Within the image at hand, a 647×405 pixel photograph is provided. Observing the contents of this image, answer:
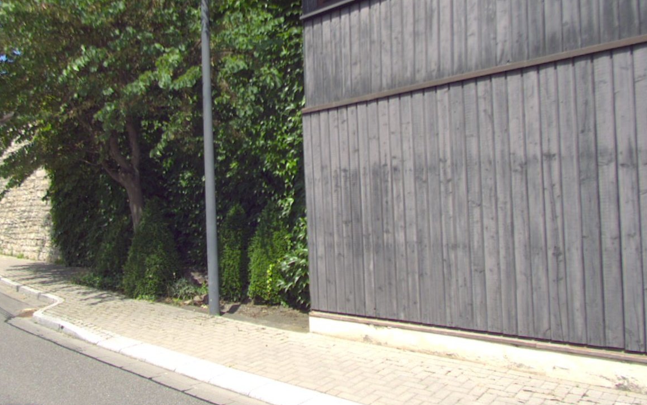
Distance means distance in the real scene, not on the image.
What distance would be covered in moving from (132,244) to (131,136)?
7.13 feet

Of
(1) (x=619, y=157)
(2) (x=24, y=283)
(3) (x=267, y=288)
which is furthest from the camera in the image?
(2) (x=24, y=283)

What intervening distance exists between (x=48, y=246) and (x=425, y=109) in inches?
449

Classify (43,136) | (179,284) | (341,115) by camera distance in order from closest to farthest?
(341,115) < (179,284) < (43,136)

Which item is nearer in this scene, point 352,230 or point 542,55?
point 542,55

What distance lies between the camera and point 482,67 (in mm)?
5224

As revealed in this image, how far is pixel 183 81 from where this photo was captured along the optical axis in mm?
7011

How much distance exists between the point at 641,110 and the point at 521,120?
82 cm

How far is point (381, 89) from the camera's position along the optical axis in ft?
19.4

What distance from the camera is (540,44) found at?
4.99m

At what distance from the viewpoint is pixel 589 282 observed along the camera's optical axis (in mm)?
4671

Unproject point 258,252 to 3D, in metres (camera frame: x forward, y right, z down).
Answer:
(8.45, -1.01, 0.74)

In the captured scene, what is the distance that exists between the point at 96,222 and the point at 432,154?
28.9 ft

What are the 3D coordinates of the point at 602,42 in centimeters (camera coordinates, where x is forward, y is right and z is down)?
(457, 204, -115)

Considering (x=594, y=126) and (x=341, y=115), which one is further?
(x=341, y=115)

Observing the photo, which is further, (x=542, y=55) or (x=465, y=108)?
(x=465, y=108)

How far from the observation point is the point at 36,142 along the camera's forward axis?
1172 centimetres

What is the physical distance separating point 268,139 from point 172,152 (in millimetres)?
2304

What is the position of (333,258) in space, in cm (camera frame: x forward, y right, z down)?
(623, 9, 59)

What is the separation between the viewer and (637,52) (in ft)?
14.5

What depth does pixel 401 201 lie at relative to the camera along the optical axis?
5683 millimetres

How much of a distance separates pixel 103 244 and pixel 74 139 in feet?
10.1

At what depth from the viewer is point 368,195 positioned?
5947 mm
